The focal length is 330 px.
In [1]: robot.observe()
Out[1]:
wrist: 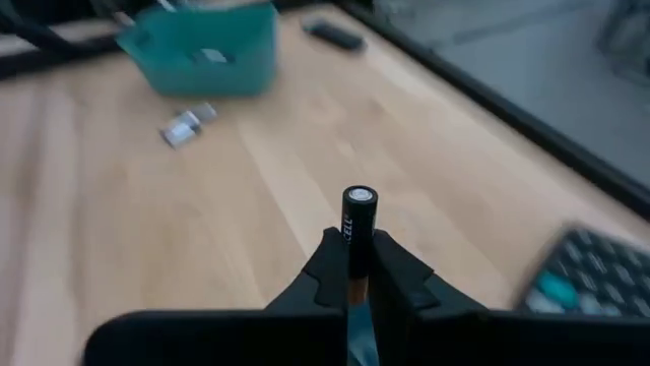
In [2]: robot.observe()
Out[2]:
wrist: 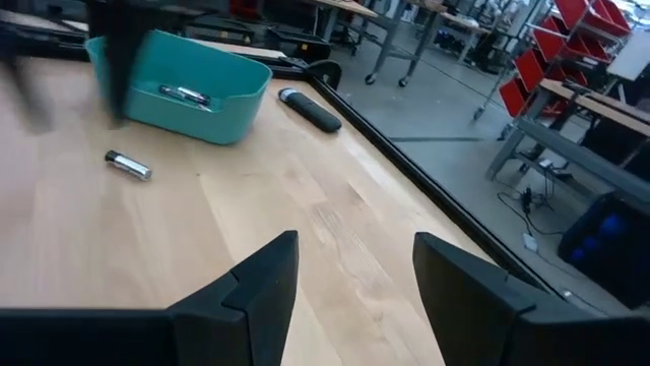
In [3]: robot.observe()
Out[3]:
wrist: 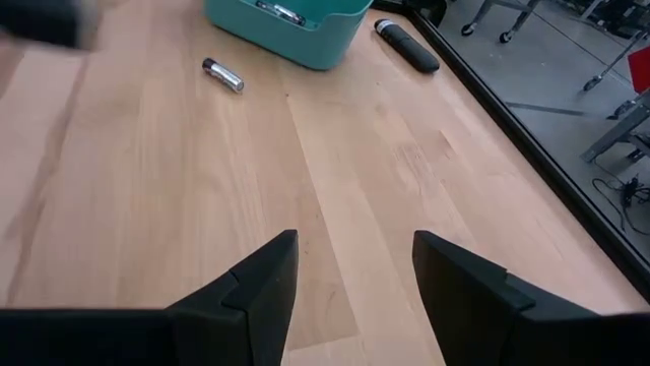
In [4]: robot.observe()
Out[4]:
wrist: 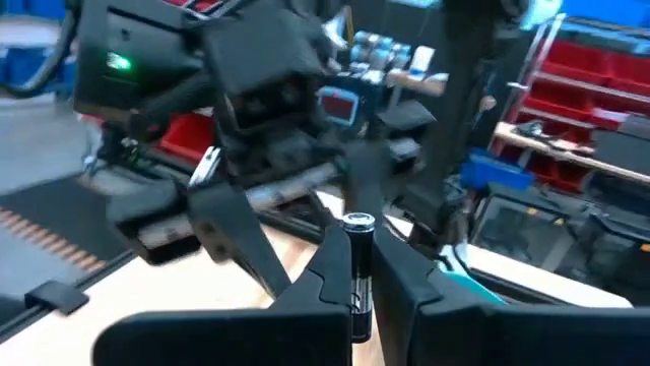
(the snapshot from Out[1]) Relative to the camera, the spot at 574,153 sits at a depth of thirty-five centimetres.
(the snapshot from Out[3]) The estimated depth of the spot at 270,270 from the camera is seven centimetres.
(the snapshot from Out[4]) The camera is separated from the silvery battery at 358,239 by ten centimetres.
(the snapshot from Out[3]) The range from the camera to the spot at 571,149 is two hundred thirty-three centimetres.
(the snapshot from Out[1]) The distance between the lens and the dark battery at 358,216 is ten centimetres.
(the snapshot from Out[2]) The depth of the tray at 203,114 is thirty-nine centimetres.
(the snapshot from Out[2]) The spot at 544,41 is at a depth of three hundred twenty-two centimetres.
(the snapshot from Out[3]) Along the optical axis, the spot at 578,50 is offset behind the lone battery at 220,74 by three hundred seventy-seven centimetres.
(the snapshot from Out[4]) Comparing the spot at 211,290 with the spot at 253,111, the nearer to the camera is the spot at 253,111.
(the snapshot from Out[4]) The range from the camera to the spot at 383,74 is two hundred thirty-five centimetres.
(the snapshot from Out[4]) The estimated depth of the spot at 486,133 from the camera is two hundred eighty-seven centimetres.
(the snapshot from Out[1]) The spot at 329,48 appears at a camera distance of fifty-six centimetres.
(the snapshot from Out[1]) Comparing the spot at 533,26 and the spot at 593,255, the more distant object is the spot at 533,26.
